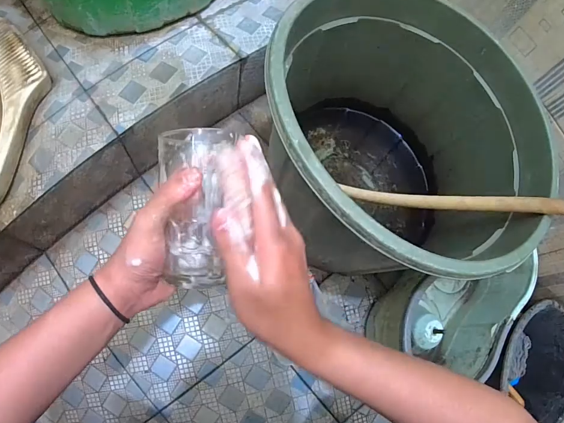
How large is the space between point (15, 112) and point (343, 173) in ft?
2.052

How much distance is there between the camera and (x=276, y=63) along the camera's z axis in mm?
349

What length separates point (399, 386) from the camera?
266 millimetres

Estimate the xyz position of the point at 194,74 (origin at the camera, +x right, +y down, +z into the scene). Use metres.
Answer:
(-0.144, -0.236, 0.589)

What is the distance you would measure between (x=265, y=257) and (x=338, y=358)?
0.330ft

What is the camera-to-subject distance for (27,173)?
0.495 meters

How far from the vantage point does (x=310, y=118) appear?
760 millimetres

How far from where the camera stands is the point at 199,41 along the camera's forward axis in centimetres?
60.9

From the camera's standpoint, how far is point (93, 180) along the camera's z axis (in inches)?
22.97

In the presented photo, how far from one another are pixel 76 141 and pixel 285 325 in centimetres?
46.1

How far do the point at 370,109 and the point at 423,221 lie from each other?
0.254 meters

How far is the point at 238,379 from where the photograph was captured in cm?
63.2

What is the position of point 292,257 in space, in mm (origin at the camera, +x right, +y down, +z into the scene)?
(8, 36, 287)

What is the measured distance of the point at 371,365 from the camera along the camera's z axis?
27.4 cm

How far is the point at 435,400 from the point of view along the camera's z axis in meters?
0.255

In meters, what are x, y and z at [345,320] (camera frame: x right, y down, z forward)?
(0.128, 0.210, 0.694)

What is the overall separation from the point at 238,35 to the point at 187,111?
0.558ft
